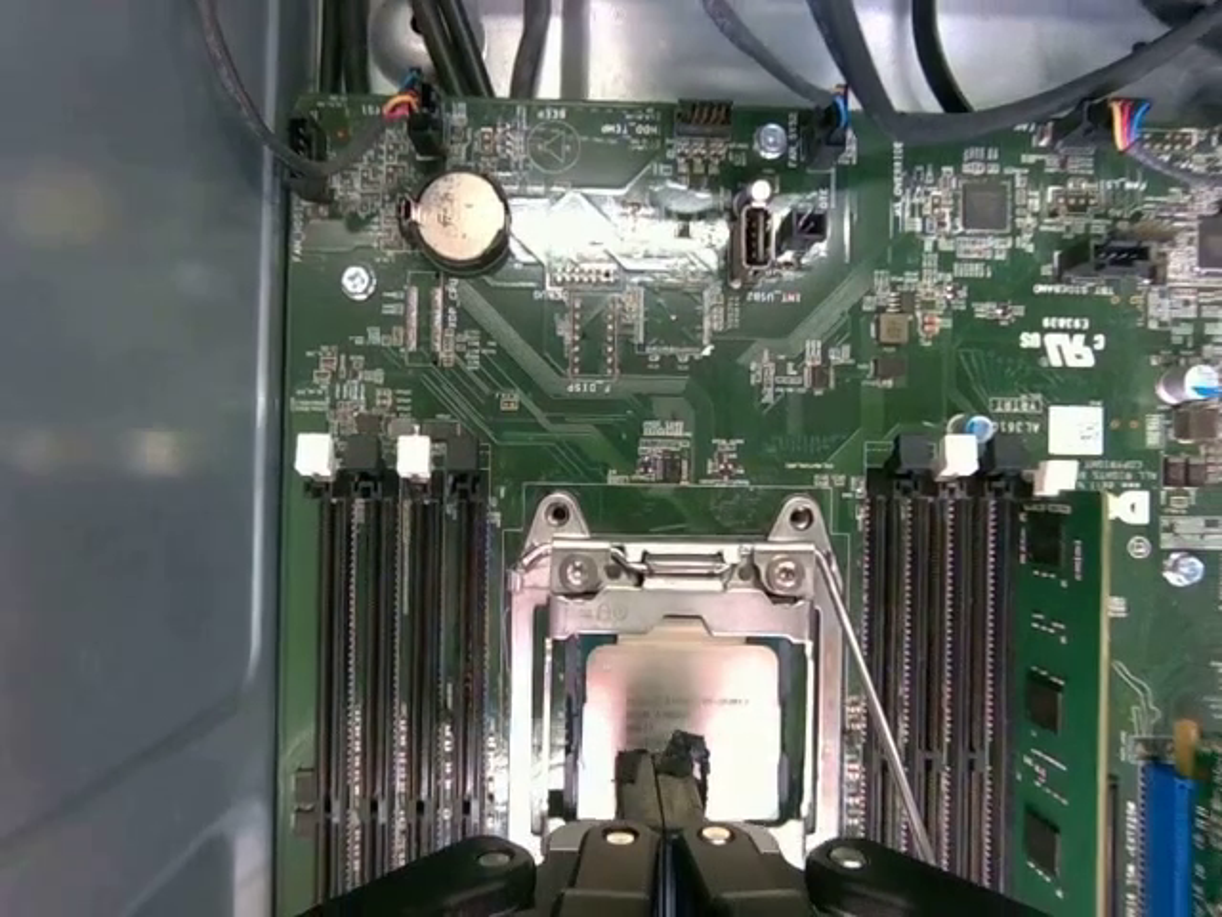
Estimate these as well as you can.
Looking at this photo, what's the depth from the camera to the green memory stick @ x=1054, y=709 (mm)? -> 156 mm.
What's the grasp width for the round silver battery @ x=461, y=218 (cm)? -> 2.4 cm.
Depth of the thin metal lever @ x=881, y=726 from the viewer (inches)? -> 6.8 in.
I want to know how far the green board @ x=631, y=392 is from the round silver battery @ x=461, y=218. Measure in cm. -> 5.4 cm.
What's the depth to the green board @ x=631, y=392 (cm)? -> 17.5 cm.
